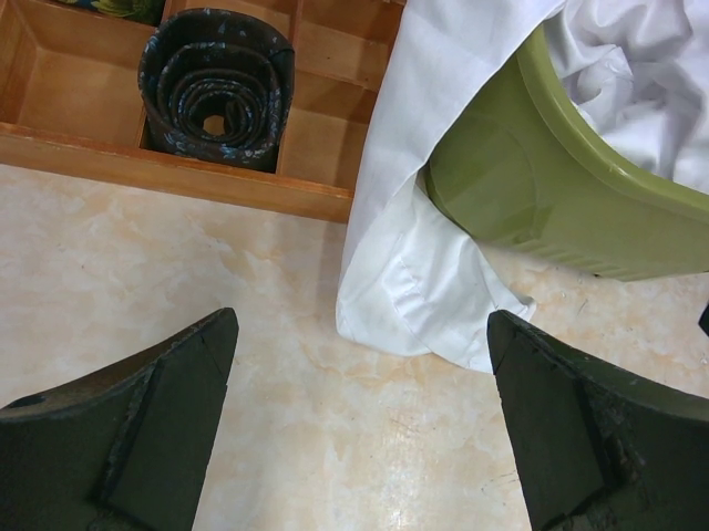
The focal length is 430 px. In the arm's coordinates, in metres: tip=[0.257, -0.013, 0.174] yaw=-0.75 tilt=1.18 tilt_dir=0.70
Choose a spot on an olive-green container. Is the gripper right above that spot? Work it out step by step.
Olive-green container: at (523, 174)
Where the gripper would land: (299, 358)
Gap right in the image ≈ 0.105 m
Gap up in the image ≈ 0.095 m
Image right, in the arm's axes = (cos(yaw), sin(yaw)) = (cos(-0.75), sin(-0.75)) = (0.732, -0.682)
Image up, in the arm's axes = (-sin(yaw), cos(yaw)) = (0.682, 0.732)
Move = gap right × image right + gap up × image up = 0.105 × (0.732, -0.682) + 0.095 × (0.682, 0.732) = (0.142, -0.002) m
New position = tip + move = (0.257, -0.013) + (0.142, -0.002) = (0.399, -0.015) m
Distance to move = √(0.142² + (-0.002)²) = 0.142 m
Lined up (within 0.02 m)? 0.142 ≥ 0.02, so no
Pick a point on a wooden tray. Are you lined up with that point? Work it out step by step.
Wooden tray: at (72, 115)
Where the gripper would land: (299, 358)
Gap right in the image ≈ -0.161 m
Gap up in the image ≈ 0.156 m
Image right, in the arm's axes = (cos(yaw), sin(yaw)) = (cos(-0.75), sin(-0.75)) = (0.732, -0.682)
Image up, in the arm's axes = (-sin(yaw), cos(yaw)) = (0.682, 0.732)
Move = gap right × image right + gap up × image up = -0.161 × (0.732, -0.682) + 0.156 × (0.682, 0.732) = (-0.011, 0.224) m
New position = tip + move = (0.257, -0.013) + (-0.011, 0.224) = (0.246, 0.211) m
Distance to move = √((-0.011)² + 0.224²) = 0.224 m
Lined up (within 0.02 m)? 0.224 ≥ 0.02, so no
